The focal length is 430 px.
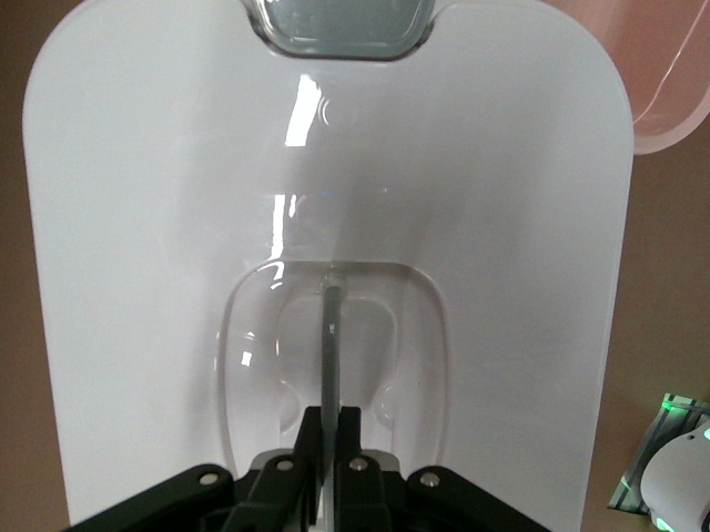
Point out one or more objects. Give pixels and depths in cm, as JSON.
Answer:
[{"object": "white lid", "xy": [334, 166], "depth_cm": 17.4}]

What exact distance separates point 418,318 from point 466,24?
120 mm

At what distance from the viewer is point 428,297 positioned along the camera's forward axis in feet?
0.635

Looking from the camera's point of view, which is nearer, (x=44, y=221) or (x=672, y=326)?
(x=44, y=221)

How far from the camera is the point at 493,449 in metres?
0.206

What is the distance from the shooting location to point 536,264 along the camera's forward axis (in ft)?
0.626

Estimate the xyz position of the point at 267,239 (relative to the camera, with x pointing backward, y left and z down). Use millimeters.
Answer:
(-182, 38, -13)

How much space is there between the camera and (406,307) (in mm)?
194

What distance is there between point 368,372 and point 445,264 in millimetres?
60

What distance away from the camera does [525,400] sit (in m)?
0.206

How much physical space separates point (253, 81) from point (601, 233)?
0.514 ft

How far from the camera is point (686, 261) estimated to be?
0.515m

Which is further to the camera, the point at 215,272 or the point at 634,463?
the point at 634,463

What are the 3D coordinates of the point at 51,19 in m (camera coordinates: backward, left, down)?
(-0.376, 0.269, -0.221)

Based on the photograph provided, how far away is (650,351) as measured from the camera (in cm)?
54.5

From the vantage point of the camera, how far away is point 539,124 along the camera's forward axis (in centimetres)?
17.0

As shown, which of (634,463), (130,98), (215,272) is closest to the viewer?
(130,98)

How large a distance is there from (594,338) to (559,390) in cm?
3.0
